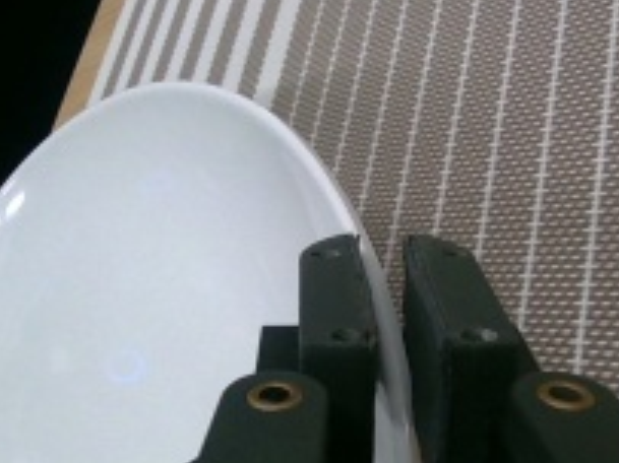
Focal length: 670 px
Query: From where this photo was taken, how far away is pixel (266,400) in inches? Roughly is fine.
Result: Around 3 inches
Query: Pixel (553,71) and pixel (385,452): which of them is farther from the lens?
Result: Pixel (553,71)
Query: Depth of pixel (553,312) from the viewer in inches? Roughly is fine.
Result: Around 5 inches
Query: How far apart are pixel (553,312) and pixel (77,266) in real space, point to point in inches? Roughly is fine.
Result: Around 6 inches
